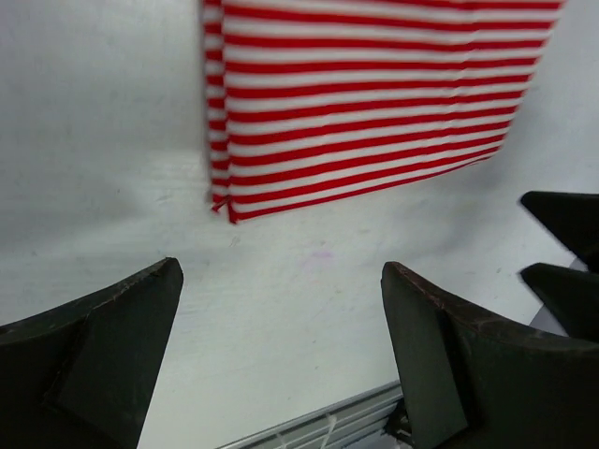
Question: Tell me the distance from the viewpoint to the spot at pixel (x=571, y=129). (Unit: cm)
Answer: ~35.8 cm

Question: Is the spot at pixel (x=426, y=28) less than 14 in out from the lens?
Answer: Yes

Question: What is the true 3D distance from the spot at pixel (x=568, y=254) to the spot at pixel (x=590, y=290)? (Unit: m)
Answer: ~0.459 m

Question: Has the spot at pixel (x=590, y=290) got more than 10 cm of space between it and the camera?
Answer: Yes

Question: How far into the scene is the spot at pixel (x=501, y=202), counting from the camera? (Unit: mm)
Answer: ~357 mm

